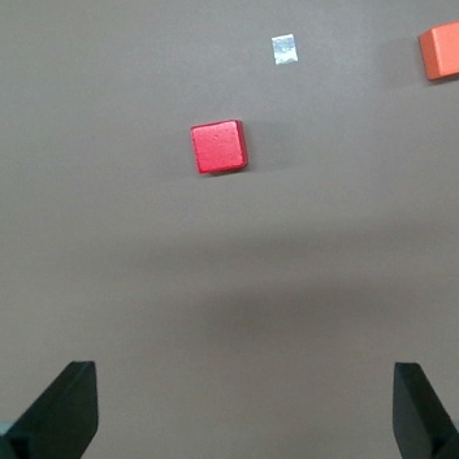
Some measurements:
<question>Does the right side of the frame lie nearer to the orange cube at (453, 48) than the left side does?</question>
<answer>Yes</answer>
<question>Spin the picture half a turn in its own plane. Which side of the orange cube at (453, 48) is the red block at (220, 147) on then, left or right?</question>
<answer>Right</answer>
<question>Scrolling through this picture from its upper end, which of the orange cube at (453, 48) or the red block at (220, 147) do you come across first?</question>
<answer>The orange cube</answer>
